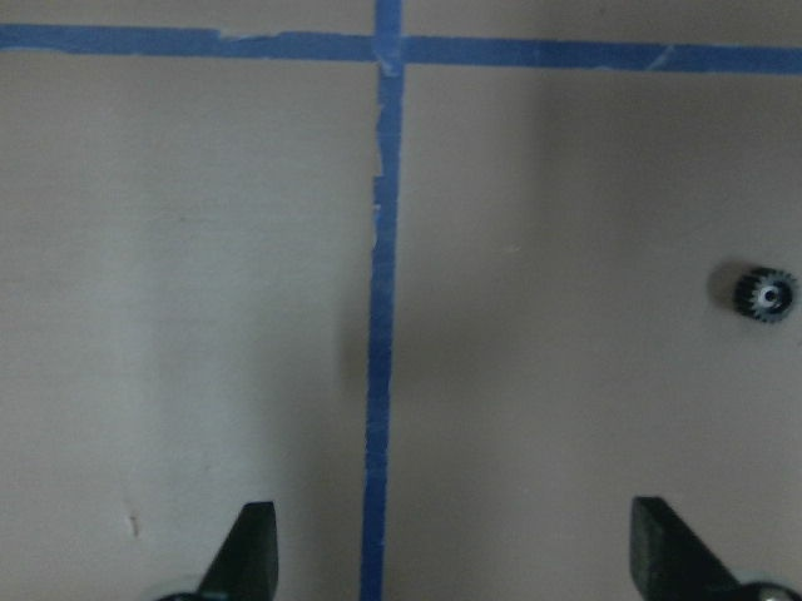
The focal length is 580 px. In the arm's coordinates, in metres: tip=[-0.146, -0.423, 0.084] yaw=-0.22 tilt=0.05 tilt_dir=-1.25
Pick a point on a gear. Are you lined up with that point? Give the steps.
Gear: pixel (765, 291)
Where the gripper would land: (429, 406)
Error right in the image: about 0.137 m
Error up in the image: about 0.047 m
Image right, in the arm's axes = (cos(yaw), sin(yaw)) = (cos(-0.22), sin(-0.22)) = (0.976, -0.218)
Image up, in the arm's axes = (-sin(yaw), cos(yaw)) = (0.218, 0.976)
Move = error right * image right + error up * image up = 0.137 * (0.976, -0.218) + 0.047 * (0.218, 0.976) = (0.144, 0.016) m
Target = tip + move = (-0.146, -0.423) + (0.144, 0.016) = (-0.002, -0.407) m
Length of the move = sqrt(0.144^2 + 0.016^2) = 0.145 m
Lined up (within 0.02 m)? 0.145 >= 0.02, so no
